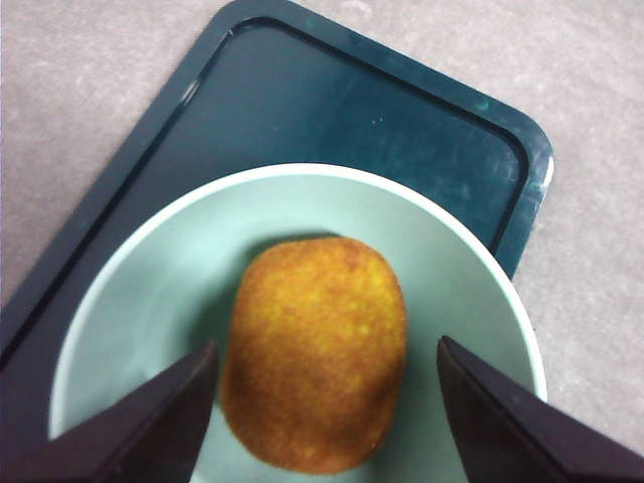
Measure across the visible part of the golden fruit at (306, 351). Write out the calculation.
Real size ≈ 5.5 cm
Edge pixels: (228, 339), (403, 368)
Apparent size = √((403 − 228)² + (368 − 339)²) = 177 px
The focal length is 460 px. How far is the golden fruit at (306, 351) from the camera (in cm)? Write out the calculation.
Depth = focal length × real size / apparent size = 460 × 5.5 / 177 = 14.3 cm
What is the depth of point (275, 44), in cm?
21.0
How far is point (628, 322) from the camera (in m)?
0.19
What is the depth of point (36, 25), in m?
0.21
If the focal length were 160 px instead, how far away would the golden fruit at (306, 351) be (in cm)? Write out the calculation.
Depth = focal length × real size / apparent size = 160 × 5.5 / 177 = 5.0 cm
